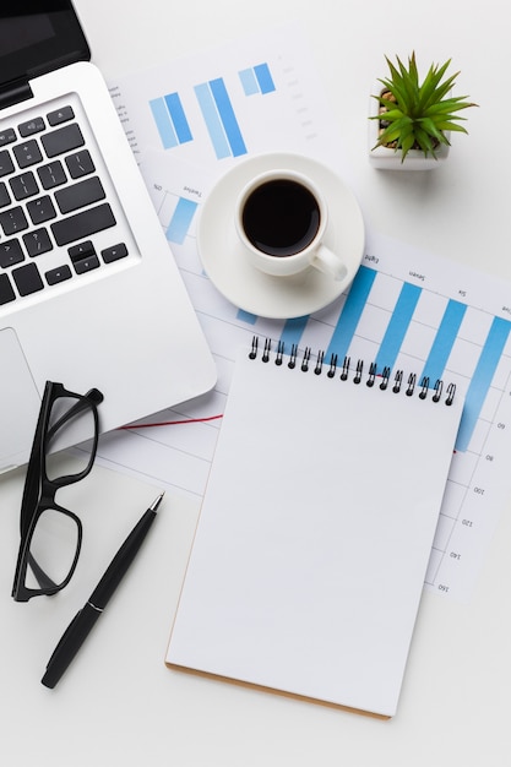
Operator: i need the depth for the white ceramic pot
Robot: 0.664 meters.
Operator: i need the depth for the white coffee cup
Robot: 0.665 meters.
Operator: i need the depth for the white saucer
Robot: 0.684 meters.
